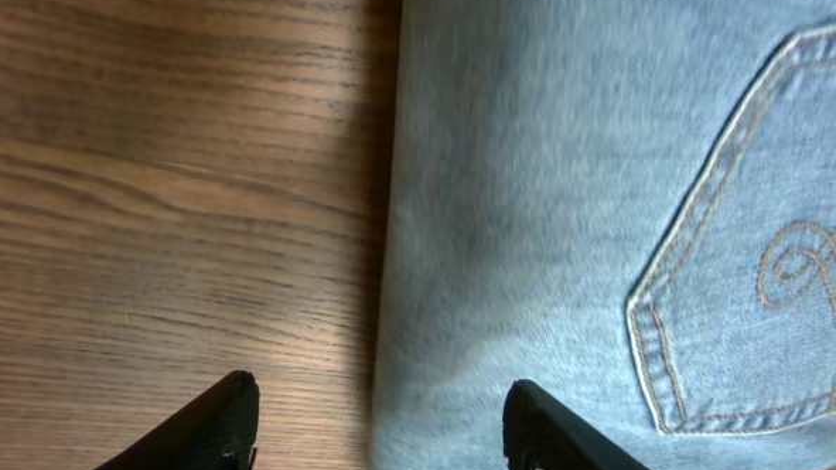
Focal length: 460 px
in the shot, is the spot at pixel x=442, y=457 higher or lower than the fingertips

Lower.

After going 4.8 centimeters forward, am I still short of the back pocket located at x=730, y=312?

Yes.

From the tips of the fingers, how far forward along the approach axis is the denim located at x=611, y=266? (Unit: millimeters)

Around 83 millimeters.

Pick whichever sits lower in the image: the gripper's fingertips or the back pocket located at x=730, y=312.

The gripper's fingertips.

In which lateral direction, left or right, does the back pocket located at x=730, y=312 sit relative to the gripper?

Right.

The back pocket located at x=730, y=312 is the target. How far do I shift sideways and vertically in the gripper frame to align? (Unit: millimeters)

Right 151 millimeters; down 45 millimeters.

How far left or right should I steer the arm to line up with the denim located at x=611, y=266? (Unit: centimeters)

Right 8.9 centimeters.

